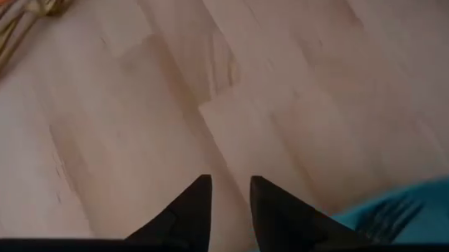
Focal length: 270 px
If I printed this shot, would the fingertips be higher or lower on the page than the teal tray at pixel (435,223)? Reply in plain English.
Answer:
The fingertips are higher in the shot.
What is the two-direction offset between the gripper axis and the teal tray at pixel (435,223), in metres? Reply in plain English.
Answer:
Aligning the claw with the teal tray at pixel (435,223) in the gripper's own frame takes 0.140 m right and 0.055 m down.
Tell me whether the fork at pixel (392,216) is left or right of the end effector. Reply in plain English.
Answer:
To grasp the fork at pixel (392,216), the jaws have to slide right.
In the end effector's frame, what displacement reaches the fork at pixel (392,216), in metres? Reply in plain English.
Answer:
The hand-frame displacement from the fingertips to the fork at pixel (392,216) is 0.117 m right, 0.055 m down and 0.061 m forward.
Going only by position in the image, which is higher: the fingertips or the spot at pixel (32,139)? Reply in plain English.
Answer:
In the image, the spot at pixel (32,139) appears higher than the fingertips.
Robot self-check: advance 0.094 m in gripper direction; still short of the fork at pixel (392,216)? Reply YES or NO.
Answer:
NO
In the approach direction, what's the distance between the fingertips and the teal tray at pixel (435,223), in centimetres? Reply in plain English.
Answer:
The approach-axis offset between the TCP and the teal tray at pixel (435,223) is 5.4 cm.
